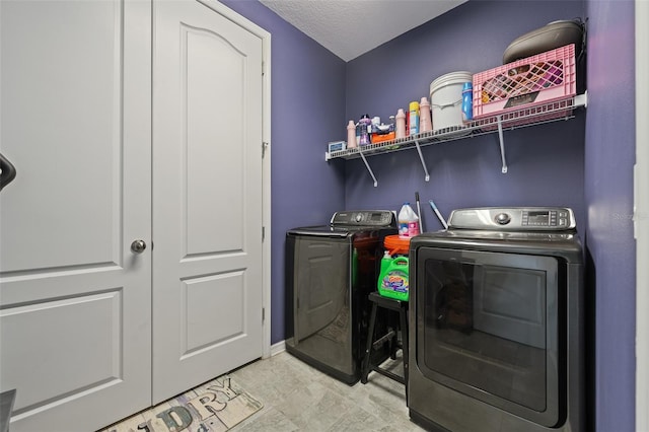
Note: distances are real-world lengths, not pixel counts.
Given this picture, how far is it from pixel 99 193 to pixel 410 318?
1705 millimetres

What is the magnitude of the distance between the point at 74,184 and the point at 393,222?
1.99 metres

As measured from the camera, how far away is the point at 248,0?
6.41 ft

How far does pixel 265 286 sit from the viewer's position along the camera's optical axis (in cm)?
202

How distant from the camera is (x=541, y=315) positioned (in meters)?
1.04

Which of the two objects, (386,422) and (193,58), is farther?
(193,58)

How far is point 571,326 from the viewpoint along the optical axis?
0.97 meters

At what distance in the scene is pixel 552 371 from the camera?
101 centimetres

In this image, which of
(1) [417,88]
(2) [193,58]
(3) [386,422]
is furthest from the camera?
(1) [417,88]

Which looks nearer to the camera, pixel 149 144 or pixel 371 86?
pixel 149 144

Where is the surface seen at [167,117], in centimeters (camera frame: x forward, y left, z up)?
(155, 92, 58)

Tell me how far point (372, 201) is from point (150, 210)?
1.74m

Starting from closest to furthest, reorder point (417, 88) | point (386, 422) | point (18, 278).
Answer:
point (18, 278) < point (386, 422) < point (417, 88)

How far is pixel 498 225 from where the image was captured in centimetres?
160

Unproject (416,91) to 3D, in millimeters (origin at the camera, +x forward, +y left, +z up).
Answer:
(2201, -763, 1033)

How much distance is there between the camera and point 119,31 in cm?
138

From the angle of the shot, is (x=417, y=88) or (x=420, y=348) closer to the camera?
(x=420, y=348)

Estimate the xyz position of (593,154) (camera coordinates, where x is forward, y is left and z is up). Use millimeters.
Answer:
(1032, -1049, 239)

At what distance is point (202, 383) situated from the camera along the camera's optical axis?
1.68m

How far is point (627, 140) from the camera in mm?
518

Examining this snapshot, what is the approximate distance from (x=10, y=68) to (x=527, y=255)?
2.28 meters

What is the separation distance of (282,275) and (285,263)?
10cm

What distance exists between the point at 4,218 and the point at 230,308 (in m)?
1.18
